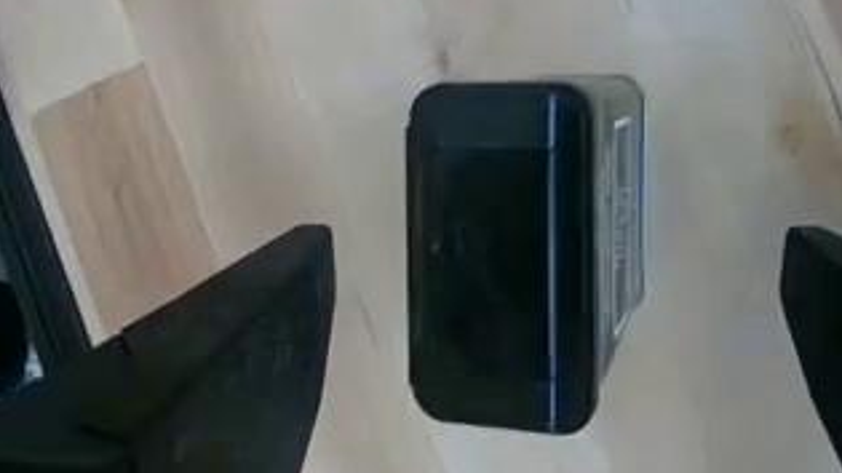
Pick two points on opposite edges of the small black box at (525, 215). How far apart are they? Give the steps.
True span ≈ 5.7 cm
Opposite edges: (525, 81), (525, 431)
Span in pixels = 431 - 81 = 350 px
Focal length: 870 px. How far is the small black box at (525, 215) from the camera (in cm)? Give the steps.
Depth = focal length × true span / span in pixels = 870 × 5.7 / 350 = 14.2 cm
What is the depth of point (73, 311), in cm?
26.4
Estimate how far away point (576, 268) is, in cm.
14.0
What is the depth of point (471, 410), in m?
0.142
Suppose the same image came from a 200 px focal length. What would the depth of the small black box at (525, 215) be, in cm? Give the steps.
Depth = focal length × true span / span in pixels = 200 × 5.7 / 350 = 3.3 cm
